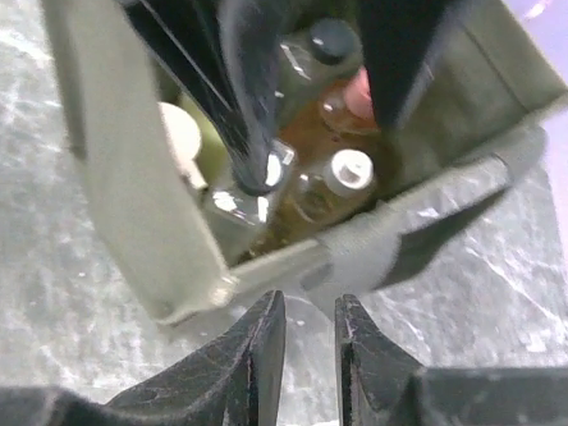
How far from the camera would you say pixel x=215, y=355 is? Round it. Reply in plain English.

The camera sees pixel x=215, y=355 at a depth of 9 centimeters.

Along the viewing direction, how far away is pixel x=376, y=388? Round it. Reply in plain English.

Pixel x=376, y=388 has a depth from the camera of 7 centimeters.

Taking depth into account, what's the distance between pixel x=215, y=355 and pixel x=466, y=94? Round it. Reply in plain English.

A string stretched from pixel x=215, y=355 to pixel x=466, y=94 would measure 31 centimeters.

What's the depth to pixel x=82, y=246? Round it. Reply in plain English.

From the lens, pixel x=82, y=246 is about 47 centimeters away.

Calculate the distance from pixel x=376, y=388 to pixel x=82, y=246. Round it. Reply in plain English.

distance from pixel x=376, y=388 to pixel x=82, y=246 is roughly 44 centimeters

